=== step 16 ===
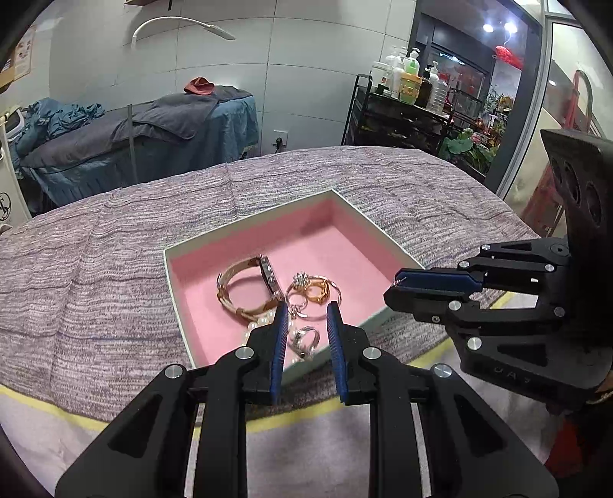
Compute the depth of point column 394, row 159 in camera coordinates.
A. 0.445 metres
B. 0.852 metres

A.

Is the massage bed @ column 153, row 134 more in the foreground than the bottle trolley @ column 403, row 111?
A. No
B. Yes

B.

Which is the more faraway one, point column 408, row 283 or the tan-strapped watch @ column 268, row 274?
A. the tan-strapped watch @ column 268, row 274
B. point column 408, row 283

A.

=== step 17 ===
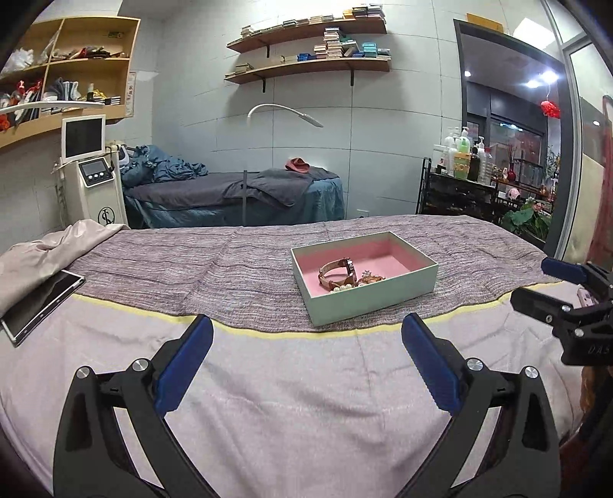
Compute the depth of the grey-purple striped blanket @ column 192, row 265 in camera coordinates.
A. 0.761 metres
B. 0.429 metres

B.

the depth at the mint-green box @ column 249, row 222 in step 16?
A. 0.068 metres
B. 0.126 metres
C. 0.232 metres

C.

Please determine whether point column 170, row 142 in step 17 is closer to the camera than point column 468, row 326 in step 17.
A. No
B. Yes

A.

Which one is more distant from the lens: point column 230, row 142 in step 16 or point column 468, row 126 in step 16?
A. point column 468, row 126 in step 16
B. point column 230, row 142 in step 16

A.

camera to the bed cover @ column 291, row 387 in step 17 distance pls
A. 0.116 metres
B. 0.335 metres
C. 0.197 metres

C.

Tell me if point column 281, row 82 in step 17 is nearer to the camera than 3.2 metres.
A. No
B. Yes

B.

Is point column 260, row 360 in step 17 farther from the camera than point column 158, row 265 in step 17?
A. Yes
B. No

B.

